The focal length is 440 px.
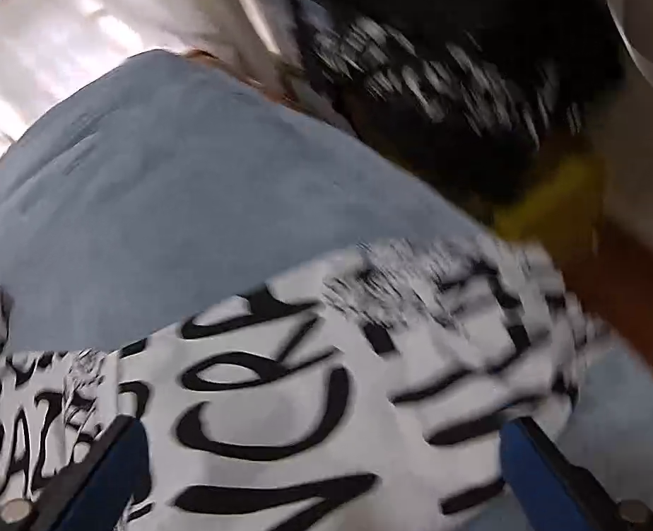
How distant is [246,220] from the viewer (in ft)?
1.268

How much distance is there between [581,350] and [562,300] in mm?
37

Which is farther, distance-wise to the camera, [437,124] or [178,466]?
[437,124]

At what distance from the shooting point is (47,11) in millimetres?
877

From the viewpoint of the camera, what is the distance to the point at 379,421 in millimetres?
217

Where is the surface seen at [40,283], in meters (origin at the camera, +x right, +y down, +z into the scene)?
(-0.356, 0.017, 0.456)

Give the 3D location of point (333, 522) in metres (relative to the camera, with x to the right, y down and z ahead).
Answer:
(0.003, 0.118, 0.175)

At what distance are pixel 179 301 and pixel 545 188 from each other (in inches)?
26.12

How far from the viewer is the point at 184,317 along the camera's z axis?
0.332m

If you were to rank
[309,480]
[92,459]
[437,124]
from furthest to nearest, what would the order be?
[437,124]
[309,480]
[92,459]

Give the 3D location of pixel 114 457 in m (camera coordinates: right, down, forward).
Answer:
(-0.053, 0.046, 0.090)

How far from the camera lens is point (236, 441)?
0.729ft

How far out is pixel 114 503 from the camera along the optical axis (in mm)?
85

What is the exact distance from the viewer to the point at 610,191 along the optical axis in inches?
32.54

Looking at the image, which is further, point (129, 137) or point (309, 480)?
point (129, 137)

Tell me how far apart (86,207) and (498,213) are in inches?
25.49

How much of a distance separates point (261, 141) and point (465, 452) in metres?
0.393

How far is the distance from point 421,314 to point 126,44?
125.3 centimetres

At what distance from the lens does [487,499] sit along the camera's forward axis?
166 millimetres

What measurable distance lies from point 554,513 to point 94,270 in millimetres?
469

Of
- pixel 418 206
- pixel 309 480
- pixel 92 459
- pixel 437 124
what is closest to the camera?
pixel 92 459

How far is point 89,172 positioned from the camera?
597mm

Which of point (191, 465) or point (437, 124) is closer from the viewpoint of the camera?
point (191, 465)
